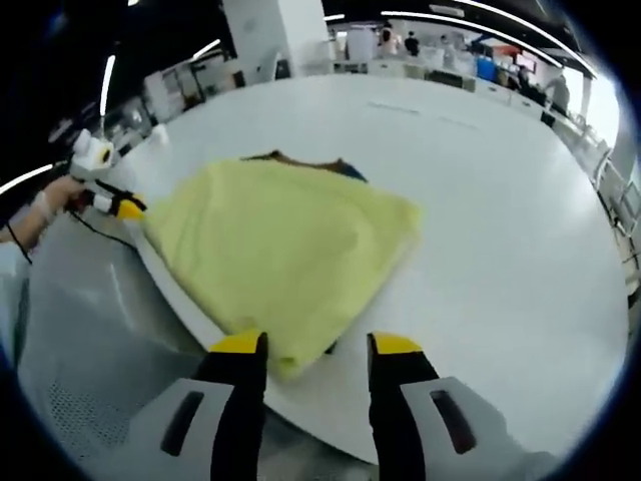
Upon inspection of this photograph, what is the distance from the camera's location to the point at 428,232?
0.183m

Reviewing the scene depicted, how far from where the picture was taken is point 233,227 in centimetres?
22.9

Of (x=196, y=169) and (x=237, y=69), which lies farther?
(x=237, y=69)

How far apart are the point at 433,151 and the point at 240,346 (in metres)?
0.341

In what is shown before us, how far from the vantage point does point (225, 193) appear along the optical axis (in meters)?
0.275

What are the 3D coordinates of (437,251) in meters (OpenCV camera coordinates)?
(0.108, 0.009, 0.169)

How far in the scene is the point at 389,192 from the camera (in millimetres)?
225

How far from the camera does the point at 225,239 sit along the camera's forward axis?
0.720ft

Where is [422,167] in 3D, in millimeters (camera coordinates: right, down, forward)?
(141, -98, 249)

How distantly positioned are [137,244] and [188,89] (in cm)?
716.2

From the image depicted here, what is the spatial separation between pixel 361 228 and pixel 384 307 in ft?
0.255

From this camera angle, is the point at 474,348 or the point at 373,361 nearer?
the point at 373,361

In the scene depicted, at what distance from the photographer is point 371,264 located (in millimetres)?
171

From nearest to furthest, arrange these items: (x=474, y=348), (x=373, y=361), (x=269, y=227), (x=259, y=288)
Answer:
(x=373, y=361)
(x=474, y=348)
(x=259, y=288)
(x=269, y=227)

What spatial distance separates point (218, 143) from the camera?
1.455 feet

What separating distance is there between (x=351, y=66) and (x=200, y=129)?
3328 millimetres

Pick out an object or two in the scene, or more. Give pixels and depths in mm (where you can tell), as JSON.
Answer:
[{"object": "grey mesh chair", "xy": [91, 340]}, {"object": "dark template", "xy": [290, 159], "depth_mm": 307}]

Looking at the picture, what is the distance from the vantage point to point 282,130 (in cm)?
40.3
